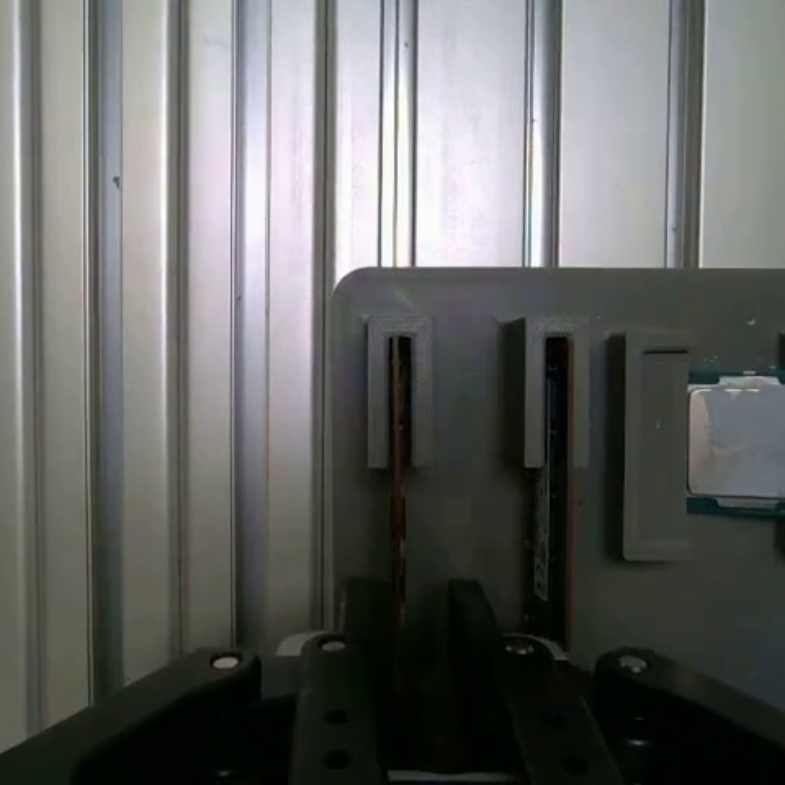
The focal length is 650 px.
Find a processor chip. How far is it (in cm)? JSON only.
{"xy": [761, 426], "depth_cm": 16.1}
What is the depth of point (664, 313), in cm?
16.7
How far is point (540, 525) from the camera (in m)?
0.16
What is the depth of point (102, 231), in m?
0.17
